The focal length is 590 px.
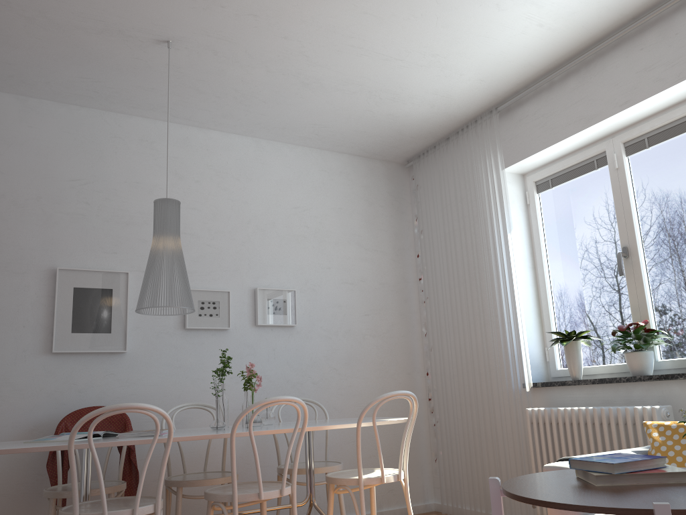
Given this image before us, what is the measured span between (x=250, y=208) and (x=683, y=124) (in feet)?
9.43

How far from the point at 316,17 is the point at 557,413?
2.61 metres

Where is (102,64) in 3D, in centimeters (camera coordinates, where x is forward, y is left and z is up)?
(354, 143, 121)

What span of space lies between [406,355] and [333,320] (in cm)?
73

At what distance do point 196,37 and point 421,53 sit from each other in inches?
52.0

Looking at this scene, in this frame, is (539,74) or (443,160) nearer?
(539,74)

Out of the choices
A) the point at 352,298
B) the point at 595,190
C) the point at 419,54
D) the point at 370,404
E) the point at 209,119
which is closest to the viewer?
the point at 370,404

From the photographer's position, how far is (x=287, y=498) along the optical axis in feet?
13.6

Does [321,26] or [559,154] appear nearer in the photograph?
[321,26]

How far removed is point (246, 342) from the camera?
423cm

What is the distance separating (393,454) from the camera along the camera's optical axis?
182 inches

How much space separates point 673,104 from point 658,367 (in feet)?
4.96

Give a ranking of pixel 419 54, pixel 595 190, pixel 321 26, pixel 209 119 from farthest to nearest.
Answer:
1. pixel 209 119
2. pixel 595 190
3. pixel 419 54
4. pixel 321 26

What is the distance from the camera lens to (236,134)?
4.54 meters

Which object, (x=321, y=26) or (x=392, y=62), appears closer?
(x=321, y=26)

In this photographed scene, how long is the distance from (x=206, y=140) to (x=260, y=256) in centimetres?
95

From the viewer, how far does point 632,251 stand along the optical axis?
358 cm

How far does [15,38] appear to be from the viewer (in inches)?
128

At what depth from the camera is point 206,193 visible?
432 centimetres

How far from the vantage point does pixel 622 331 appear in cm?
340

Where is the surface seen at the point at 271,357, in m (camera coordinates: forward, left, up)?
(4.30, 0.52, -0.64)

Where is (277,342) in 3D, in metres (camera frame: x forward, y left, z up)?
(4.34, 0.48, -0.54)

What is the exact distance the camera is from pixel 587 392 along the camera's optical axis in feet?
11.6
